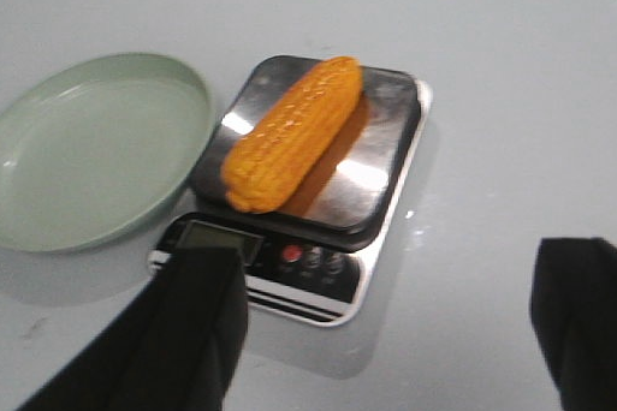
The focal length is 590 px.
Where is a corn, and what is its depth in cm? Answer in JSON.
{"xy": [265, 167], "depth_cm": 35.5}
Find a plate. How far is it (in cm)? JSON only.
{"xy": [96, 149], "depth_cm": 48.1}
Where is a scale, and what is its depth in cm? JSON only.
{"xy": [310, 252], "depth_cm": 37.1}
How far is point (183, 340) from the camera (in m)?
0.085
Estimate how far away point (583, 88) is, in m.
0.461
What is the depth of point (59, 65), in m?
0.576
